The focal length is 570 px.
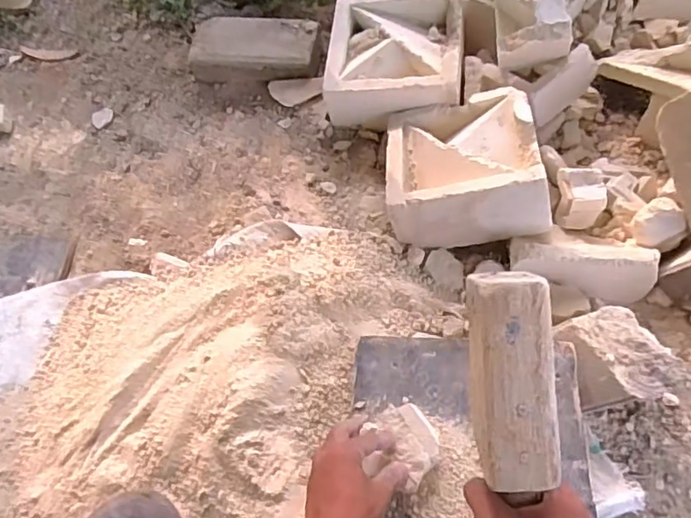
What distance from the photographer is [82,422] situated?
0.64 metres

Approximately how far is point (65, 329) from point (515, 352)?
61.8cm

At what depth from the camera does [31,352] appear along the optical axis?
739 mm

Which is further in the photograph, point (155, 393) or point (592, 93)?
point (592, 93)

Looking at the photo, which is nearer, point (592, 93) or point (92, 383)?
point (92, 383)

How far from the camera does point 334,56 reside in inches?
34.07

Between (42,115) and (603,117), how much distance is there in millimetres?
930

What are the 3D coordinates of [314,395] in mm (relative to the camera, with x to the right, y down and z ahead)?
(-35, 154, 644)

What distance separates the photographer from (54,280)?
0.80 m

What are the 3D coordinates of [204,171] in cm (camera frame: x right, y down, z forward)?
(-21.8, -13.5, 88.3)

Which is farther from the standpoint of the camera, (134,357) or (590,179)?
(590,179)

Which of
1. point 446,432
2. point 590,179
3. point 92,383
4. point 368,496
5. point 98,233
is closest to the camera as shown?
point 368,496

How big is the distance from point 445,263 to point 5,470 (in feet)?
1.89

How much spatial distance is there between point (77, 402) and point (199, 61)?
1.890 ft

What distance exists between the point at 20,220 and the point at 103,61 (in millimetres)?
349

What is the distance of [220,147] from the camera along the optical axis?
906 mm

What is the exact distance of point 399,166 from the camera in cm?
76.8

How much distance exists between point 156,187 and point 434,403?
1.763 ft

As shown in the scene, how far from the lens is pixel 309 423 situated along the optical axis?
0.63 m

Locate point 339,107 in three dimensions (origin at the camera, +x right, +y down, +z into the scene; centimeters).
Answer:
(-0.9, -22.9, 86.2)

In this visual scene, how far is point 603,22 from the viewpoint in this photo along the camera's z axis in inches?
37.67

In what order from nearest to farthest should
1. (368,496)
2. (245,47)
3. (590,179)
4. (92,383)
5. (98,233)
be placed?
(368,496), (92,383), (590,179), (98,233), (245,47)

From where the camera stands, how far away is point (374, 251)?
76.3 cm
